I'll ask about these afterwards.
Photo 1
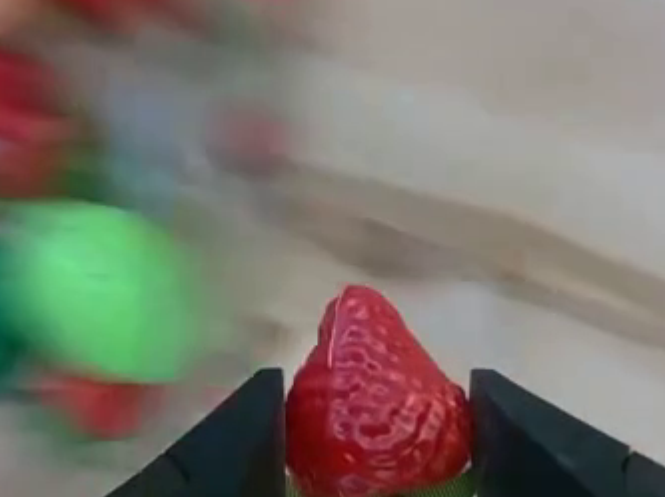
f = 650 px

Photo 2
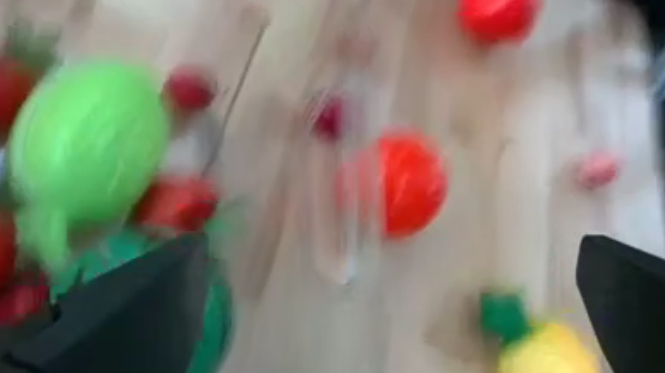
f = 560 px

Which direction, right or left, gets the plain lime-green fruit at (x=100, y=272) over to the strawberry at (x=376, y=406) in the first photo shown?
right

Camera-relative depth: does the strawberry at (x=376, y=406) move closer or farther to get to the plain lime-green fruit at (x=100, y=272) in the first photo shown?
farther

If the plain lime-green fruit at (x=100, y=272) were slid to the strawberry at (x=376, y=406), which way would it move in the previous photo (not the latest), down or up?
down

